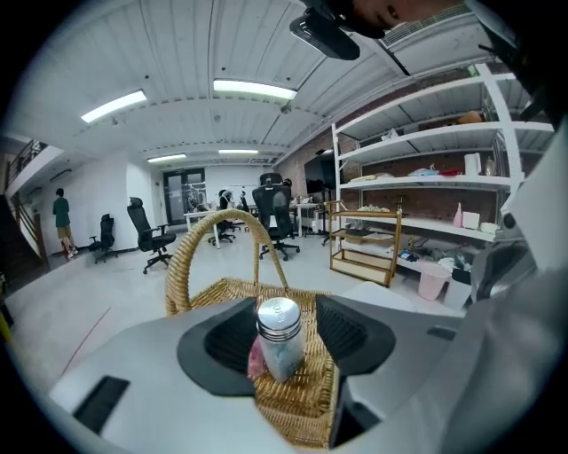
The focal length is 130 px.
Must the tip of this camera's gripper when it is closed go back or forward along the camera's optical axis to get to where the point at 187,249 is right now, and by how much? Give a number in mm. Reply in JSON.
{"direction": "back", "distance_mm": 36}

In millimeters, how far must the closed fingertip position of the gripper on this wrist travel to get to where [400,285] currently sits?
1514

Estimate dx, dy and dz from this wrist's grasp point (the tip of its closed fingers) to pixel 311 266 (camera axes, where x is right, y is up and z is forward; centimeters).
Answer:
(30.2, -41.9, 153.6)

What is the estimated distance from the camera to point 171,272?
6.6 centimetres

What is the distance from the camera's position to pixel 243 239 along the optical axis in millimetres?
3097

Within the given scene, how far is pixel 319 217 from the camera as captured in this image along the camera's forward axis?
3.183 m

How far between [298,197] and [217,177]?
10.584 ft

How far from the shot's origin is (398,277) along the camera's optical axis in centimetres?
114.8

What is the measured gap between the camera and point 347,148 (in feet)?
7.193

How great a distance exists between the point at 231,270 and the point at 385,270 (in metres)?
1.738

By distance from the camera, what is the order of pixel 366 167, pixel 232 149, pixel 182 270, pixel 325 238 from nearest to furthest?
pixel 182 270, pixel 366 167, pixel 325 238, pixel 232 149

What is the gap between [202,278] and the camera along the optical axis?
139.1cm

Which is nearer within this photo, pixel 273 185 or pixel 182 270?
pixel 182 270

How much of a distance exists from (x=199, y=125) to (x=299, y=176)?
303.6cm

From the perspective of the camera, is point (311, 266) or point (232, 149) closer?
point (311, 266)

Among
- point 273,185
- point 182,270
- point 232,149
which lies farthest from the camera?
point 232,149

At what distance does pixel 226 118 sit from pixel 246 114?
45.9 centimetres

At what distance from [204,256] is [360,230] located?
7.843ft

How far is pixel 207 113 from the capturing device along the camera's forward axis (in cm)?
206.0

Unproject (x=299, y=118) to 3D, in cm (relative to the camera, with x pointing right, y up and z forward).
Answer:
(30.3, 259.6, 259.0)

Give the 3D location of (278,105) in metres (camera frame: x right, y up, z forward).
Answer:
(-0.170, 2.551, 2.153)

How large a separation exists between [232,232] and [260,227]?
4200 millimetres

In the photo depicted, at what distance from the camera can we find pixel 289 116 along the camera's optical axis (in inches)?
99.04

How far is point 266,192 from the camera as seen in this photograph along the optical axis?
1.634 metres

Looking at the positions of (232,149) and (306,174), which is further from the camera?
(232,149)

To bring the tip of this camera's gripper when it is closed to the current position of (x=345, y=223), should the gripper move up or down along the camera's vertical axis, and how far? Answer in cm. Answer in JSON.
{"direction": "up", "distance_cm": 13.8}

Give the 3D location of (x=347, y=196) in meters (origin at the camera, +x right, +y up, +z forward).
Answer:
(1.161, 0.629, 2.386)
